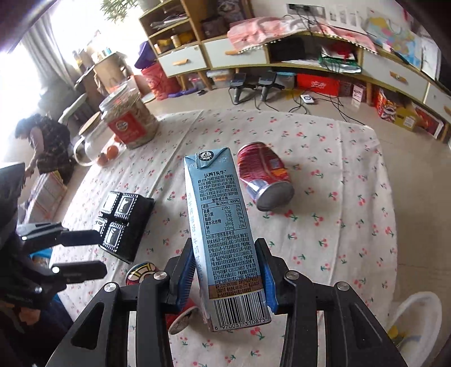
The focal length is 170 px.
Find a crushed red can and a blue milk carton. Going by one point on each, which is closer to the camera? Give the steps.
Crushed red can: at (264, 174), depth ≈ 21.3 cm
Blue milk carton: at (223, 234), depth ≈ 9.2 cm
Depths: 9.2 < 21.3
Closer to the camera: blue milk carton
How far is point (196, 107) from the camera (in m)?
1.017
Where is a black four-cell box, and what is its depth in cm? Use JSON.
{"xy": [123, 220], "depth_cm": 23.3}
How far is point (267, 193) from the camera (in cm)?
19.0
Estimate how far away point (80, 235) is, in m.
0.140
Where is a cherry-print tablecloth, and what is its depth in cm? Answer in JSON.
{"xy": [338, 226], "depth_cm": 18.3}
